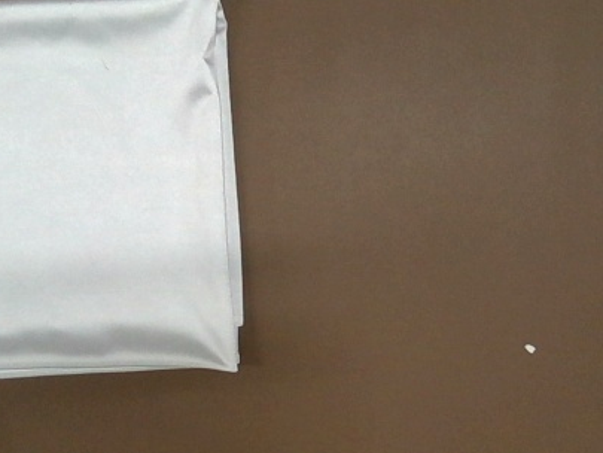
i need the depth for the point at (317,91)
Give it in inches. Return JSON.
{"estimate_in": 21.3}
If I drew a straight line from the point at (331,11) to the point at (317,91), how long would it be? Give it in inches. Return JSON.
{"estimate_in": 2.9}
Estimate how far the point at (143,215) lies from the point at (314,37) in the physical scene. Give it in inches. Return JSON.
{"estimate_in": 9.0}
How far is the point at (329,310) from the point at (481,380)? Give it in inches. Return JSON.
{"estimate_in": 6.5}
